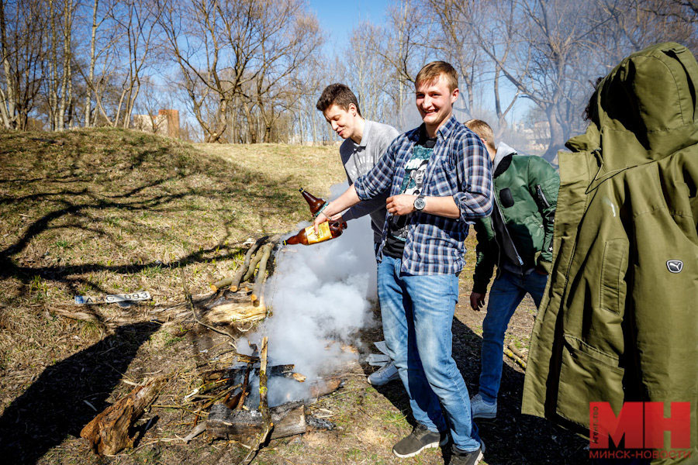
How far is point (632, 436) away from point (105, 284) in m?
5.29

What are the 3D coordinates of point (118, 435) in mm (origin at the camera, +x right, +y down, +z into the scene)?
(-1635, 1437, 2545)

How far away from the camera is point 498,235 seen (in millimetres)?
2383

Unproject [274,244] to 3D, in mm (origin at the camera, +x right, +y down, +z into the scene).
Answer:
(-1186, 191, 5691)

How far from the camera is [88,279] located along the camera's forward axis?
4.56 m

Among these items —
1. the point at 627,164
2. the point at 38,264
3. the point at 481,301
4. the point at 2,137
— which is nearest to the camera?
the point at 627,164

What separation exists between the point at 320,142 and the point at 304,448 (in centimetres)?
2563

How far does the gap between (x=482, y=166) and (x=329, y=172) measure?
11.0 metres

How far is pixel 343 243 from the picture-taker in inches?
204

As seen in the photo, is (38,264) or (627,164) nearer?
(627,164)

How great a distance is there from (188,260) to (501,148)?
4.72m

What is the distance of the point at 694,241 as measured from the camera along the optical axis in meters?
1.22

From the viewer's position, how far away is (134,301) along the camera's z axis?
452 centimetres

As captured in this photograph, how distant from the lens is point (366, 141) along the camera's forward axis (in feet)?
9.83

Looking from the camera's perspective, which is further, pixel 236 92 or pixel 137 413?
pixel 236 92

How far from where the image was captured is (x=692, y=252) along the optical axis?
47.7 inches

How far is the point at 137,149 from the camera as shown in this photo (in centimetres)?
863

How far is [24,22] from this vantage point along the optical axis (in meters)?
11.5

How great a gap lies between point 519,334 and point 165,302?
4.36 m

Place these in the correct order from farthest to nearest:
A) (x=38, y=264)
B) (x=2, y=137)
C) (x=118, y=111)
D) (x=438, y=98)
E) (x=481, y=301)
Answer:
(x=118, y=111), (x=2, y=137), (x=38, y=264), (x=481, y=301), (x=438, y=98)

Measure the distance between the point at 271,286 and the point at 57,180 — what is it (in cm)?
471

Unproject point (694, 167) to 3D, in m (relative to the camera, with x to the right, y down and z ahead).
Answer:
(1.13, -0.21, 1.17)

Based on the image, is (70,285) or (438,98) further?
(70,285)
